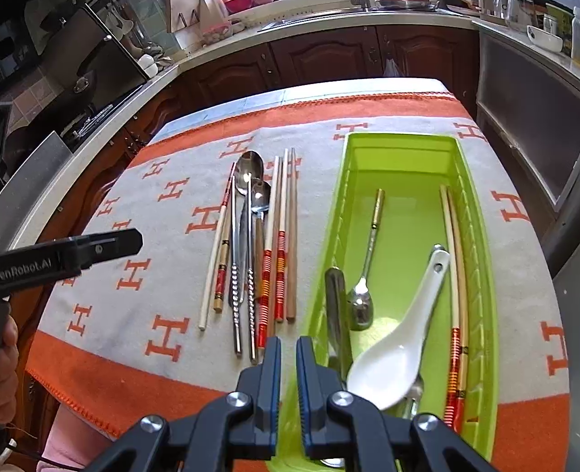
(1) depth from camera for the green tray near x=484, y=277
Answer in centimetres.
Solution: approximately 14.7 centimetres
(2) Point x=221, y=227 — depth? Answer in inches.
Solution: approximately 11.6 inches
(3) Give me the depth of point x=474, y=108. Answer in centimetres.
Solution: approximately 82.9 centimetres
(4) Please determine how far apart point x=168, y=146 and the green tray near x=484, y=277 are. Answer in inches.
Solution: approximately 22.3 inches
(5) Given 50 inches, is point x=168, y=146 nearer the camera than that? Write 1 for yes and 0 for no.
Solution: 1
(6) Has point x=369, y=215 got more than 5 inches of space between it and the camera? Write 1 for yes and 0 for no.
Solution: 1
